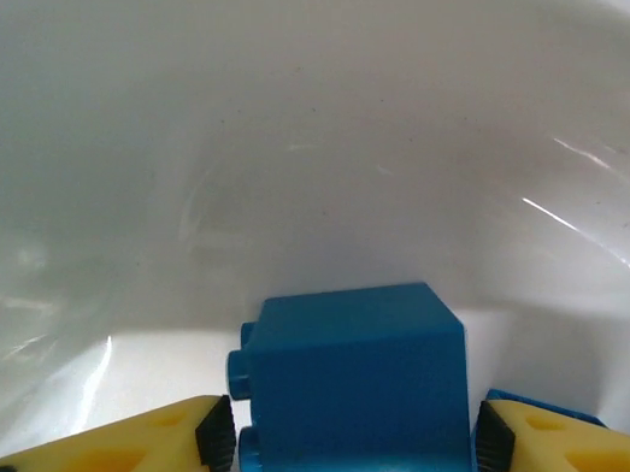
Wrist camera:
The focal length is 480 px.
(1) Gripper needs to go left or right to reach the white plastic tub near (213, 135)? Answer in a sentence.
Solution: With respect to the fingers, the white plastic tub near (213, 135) is located on the left.
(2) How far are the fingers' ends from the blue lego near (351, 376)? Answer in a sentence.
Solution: The distance from the fingertips to the blue lego near (351, 376) is 1.6cm.
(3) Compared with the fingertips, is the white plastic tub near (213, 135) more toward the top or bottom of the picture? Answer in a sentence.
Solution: The white plastic tub near (213, 135) is closer to the top edge than the fingertips.
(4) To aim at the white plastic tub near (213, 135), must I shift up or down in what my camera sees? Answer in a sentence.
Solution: The gripper, to aim squarely at the white plastic tub near (213, 135), must move in the image up.
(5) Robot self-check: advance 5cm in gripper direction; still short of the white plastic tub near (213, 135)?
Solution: no
